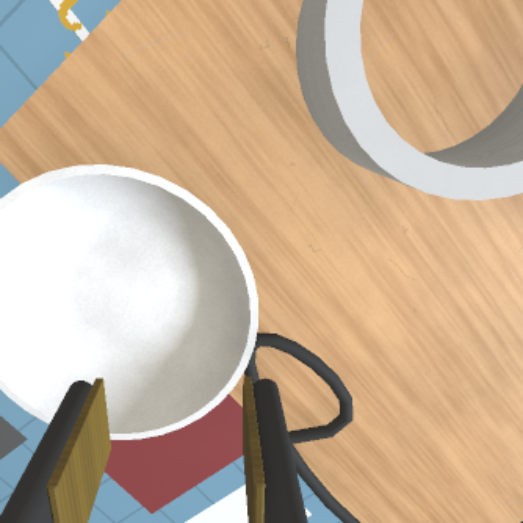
How far up or down in the gripper frame must the TCP shift to be aligned with the roll of tape near 509,147? A rough figure will do.
=> up 5 cm
What is the depth gap between the gripper fingertips and the bowl near 110,298, along the approach direction only? A rough figure will do.
=> around 10 cm
In its own camera frame, must the tool tip rise or drop to point straight at point 321,47?
=> up
I need to center on the roll of tape near 509,147. Shift left or right?
=> right
how much to nudge the hand left or right for the bowl near 110,298
A rough figure will do.
=> left 3 cm
In the left-right direction, how far is point 321,47 from the fingers? A rough figure will do.
=> right 4 cm
Would the gripper still be short of point 321,47 after advancing 2.5 cm in the direction it points? Answer yes or no.
=> yes
How far should I advance the hand so its fingertips are level with the roll of tape near 509,147? A rough figure will do.
=> around 7 cm
